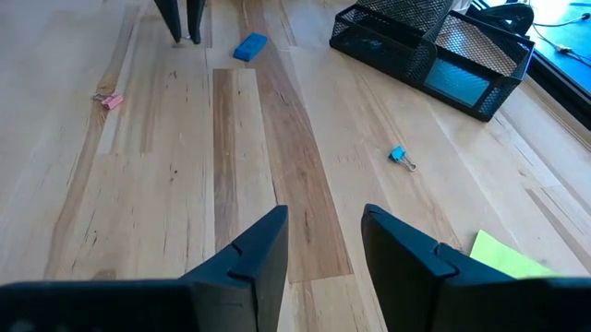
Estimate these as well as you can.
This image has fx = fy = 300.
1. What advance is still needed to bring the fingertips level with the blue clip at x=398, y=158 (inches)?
~6.0 in
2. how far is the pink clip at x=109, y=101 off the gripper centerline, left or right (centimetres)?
18.0 cm left
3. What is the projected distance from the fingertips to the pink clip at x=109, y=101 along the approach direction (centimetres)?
~17.1 cm
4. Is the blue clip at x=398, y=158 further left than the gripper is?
no
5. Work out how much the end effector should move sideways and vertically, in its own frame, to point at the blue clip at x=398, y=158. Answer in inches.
2.9 in right / 1.2 in down
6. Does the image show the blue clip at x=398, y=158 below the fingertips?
no
